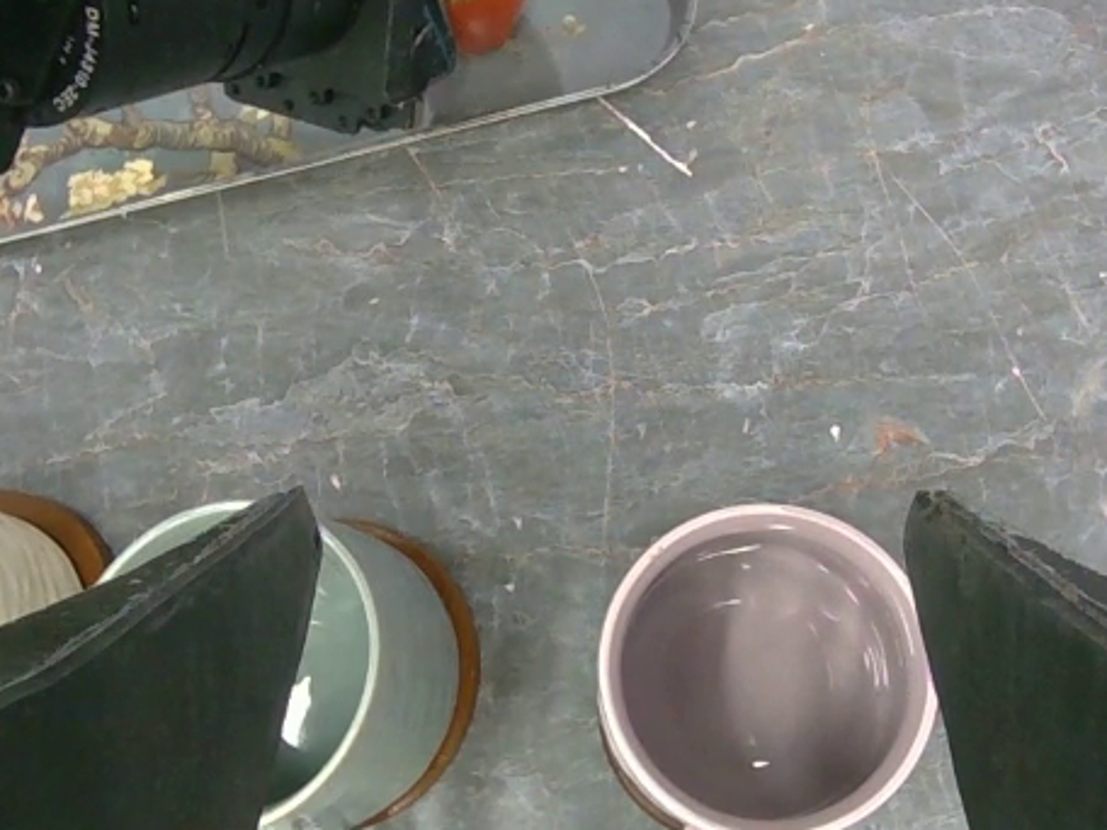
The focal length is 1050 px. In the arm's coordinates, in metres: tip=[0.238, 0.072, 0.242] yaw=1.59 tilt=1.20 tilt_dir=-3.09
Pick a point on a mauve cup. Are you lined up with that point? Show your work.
Mauve cup: pixel (763, 675)
Going straight down, the gripper lands at: (657, 636)
Error right in the picture: about 0.036 m
Error up in the picture: about -0.010 m
Picture right, in the arm's axes = (cos(yaw), sin(yaw)) = (cos(1.59), sin(1.59)) = (-0.019, 1.000)
Picture up, in the arm's axes = (-sin(yaw), cos(yaw)) = (-1.000, -0.019)
Move = error right * picture right + error up * picture up = 0.036 * (-0.019, 1.000) + (-0.010) * (-1.000, -0.019) = (0.009, 0.036) m
New position = tip + move = (0.238, 0.072) + (0.009, 0.036) = (0.247, 0.108) m
Distance to move = sqrt(0.009^2 + 0.036^2) = 0.037 m
Lined up (within 0.02 m)? 0.037 >= 0.02, so no
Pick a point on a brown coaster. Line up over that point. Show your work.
Brown coaster: pixel (433, 772)
Going straight down, the gripper lands at: (657, 636)
Error right in the picture: about -0.078 m
Error up in the picture: about -0.043 m
Picture right, in the arm's axes = (cos(yaw), sin(yaw)) = (cos(1.59), sin(1.59)) = (-0.019, 1.000)
Picture up, in the arm's axes = (-sin(yaw), cos(yaw)) = (-1.000, -0.019)
Move = error right * picture right + error up * picture up = -0.078 * (-0.019, 1.000) + (-0.043) * (-1.000, -0.019) = (0.044, -0.077) m
New position = tip + move = (0.238, 0.072) + (0.044, -0.077) = (0.282, -0.005) m
Distance to move = sqrt(0.044^2 + (-0.077)^2) = 0.089 m
Lined up before moving (within 0.02 m)? 0.089 >= 0.02, so no
